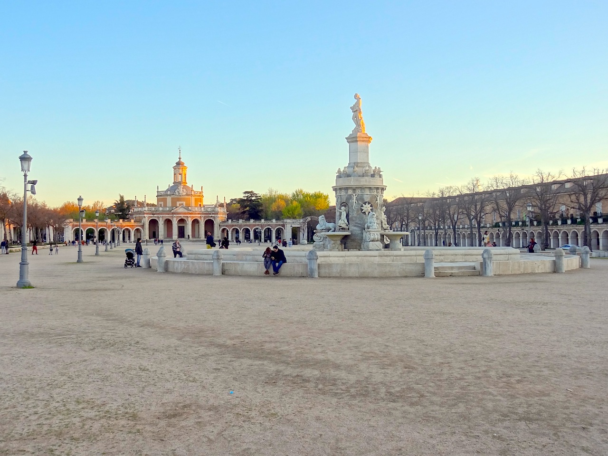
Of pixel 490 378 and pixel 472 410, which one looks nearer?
pixel 472 410

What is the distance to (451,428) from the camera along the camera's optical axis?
4.73 m

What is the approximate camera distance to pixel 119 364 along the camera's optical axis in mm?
6949

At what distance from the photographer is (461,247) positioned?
28359mm

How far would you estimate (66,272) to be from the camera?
23.9 metres

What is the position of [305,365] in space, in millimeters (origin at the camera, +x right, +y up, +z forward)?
(15, -1726, 6891)

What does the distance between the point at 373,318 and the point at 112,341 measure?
15.4ft

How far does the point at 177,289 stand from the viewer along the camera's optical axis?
1567cm

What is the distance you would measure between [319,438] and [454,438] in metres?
1.12

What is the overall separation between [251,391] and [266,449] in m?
1.50

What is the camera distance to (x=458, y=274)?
1964 cm

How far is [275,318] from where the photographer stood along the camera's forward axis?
10375 mm

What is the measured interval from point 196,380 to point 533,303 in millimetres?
8772

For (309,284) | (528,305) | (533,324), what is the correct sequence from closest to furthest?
1. (533,324)
2. (528,305)
3. (309,284)

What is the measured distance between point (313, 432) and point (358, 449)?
48cm

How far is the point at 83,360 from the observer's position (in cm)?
714

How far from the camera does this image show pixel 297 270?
65.2ft

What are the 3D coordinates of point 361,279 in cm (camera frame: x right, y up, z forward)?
(196, -173, 1858)

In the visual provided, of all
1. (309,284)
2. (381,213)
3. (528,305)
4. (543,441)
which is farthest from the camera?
(381,213)

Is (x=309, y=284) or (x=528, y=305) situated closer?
(x=528, y=305)

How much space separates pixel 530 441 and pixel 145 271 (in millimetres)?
21082

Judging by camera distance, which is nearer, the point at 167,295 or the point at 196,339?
the point at 196,339

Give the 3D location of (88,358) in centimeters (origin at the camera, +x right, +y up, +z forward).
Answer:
(-287, -173, 728)
